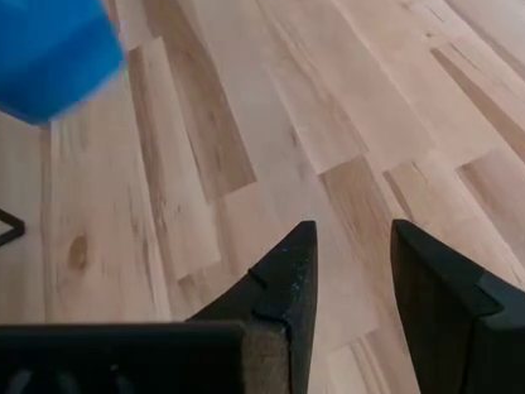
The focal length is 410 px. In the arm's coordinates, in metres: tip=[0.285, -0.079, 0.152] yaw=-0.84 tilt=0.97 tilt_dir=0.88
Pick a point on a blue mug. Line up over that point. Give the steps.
Blue mug: pixel (9, 27)
Where the gripper would land: (397, 352)
Offset right in the picture ≈ -0.137 m
Offset up in the picture ≈ 0.099 m
Picture right, in the arm's axes = (cos(yaw), sin(yaw)) = (cos(-0.84), sin(-0.84)) = (0.667, -0.745)
Picture up, in the arm's axes = (-sin(yaw), cos(yaw)) = (0.745, 0.667)
Move = offset right × picture right + offset up × picture up = -0.137 × (0.667, -0.745) + 0.099 × (0.745, 0.667) = (-0.018, 0.168) m
Goal = tip + move = (0.285, -0.079) + (-0.018, 0.168) = (0.267, 0.089) m
Distance to move = √((-0.018)² + 0.168²) = 0.169 m
Already lined up (within 0.02 m)? 0.169 ≥ 0.02, so no
